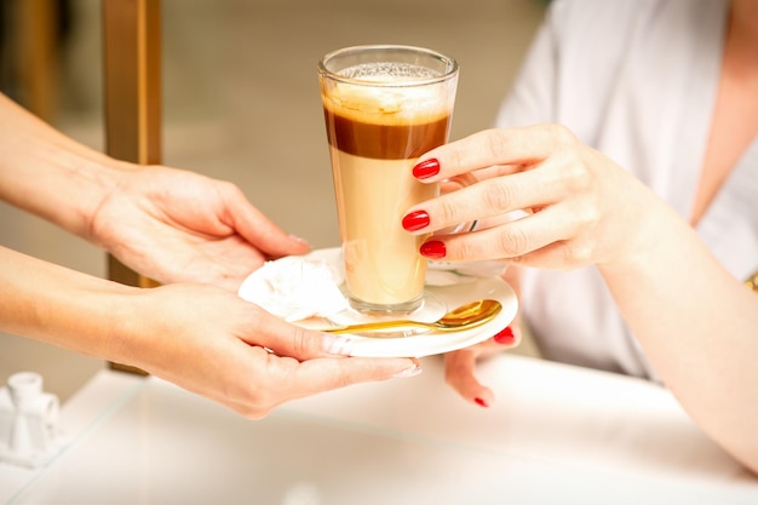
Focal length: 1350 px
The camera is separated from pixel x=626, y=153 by 1.08 meters.
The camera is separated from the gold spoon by 0.79 meters.
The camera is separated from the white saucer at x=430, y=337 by 0.77 meters.
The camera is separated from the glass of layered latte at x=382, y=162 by 0.77 meters.
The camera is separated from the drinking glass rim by 0.79 meters.
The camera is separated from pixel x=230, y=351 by 0.70 meters.
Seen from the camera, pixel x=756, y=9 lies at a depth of 1.00 meters.
